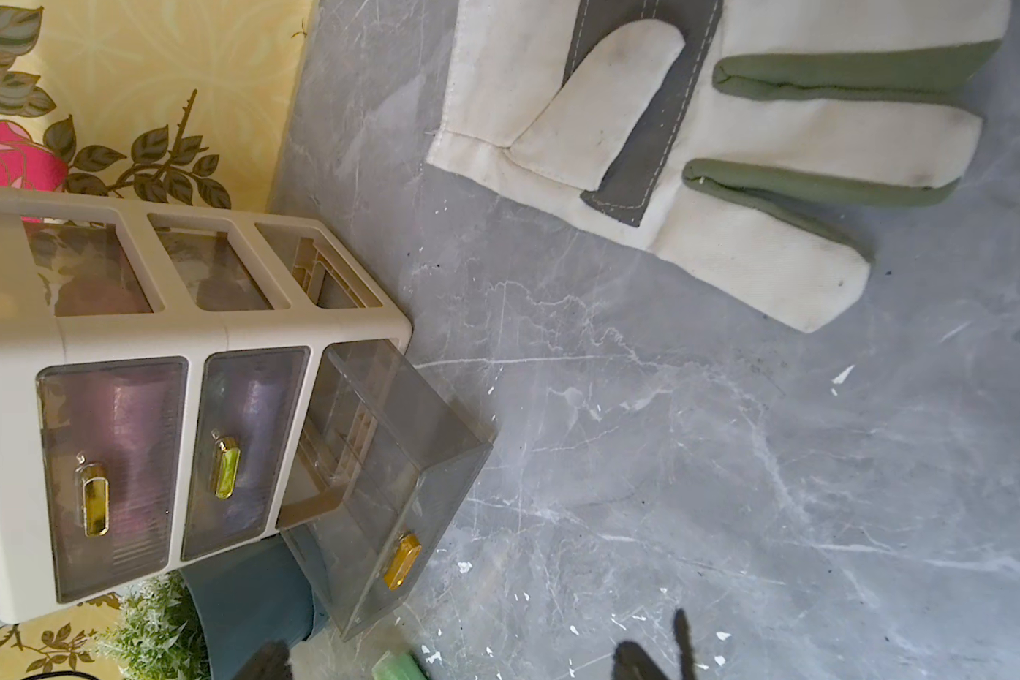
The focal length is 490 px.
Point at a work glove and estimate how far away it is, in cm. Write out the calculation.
Location: (710, 137)
Edges: (453, 53), (973, 156)
Apparent span = √((973 - 453)² + (156 - 53)²) = 530 px
Real span ≈ 25.3 cm
Distance from the camera = focal length · real span / apparent span = 490 · 25.3 / 530 = 23.4 cm
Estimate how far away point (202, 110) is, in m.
0.470
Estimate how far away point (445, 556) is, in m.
0.390
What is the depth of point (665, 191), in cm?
23.0
